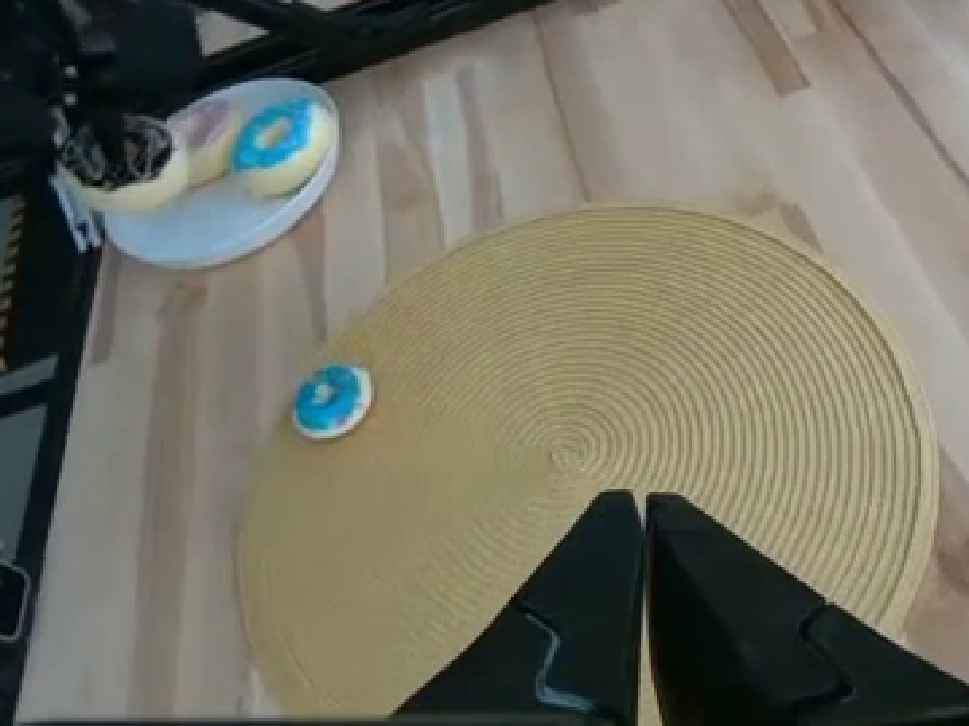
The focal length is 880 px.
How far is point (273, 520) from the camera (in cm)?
48.9
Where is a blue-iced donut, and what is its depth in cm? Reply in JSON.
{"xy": [286, 138], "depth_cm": 63.5}
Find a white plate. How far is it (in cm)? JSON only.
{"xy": [213, 224], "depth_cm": 63.9}
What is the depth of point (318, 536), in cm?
47.5
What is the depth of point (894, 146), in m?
0.533
